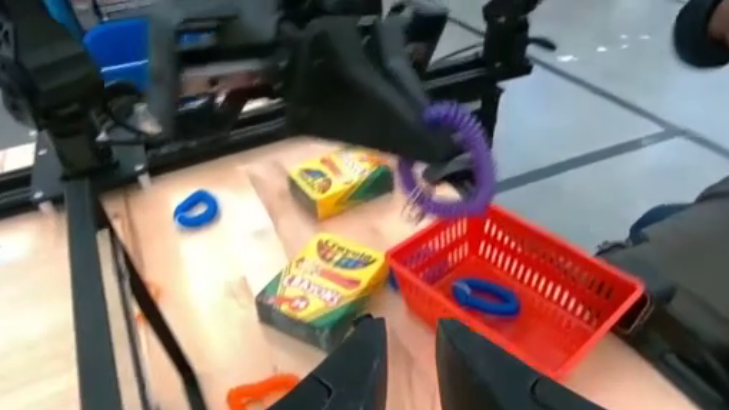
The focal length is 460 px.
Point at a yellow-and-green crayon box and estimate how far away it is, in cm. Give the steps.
Location: (343, 179)
Endpoints: (294, 197), (387, 164)
Span in pixels = sqrt((387 - 294)^2 + (197 - 164)^2) = 99 px
True span: about 10.6 cm
Distance from the camera = focal length * true span / span in pixels = 460 * 10.6 / 99 = 49.3 cm
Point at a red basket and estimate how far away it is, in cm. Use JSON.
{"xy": [575, 293], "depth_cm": 36.1}
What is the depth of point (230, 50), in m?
0.20
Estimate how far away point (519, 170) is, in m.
2.03
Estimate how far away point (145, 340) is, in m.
0.38
